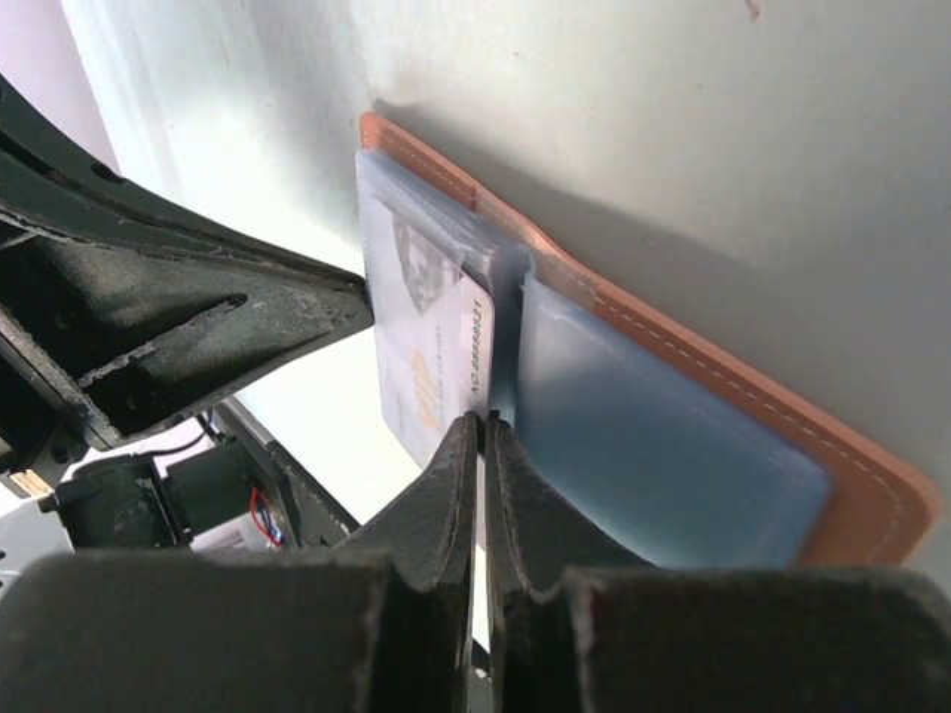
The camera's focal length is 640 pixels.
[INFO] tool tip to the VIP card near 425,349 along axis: 2.8cm
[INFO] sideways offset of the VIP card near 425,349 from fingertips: left 1.5cm
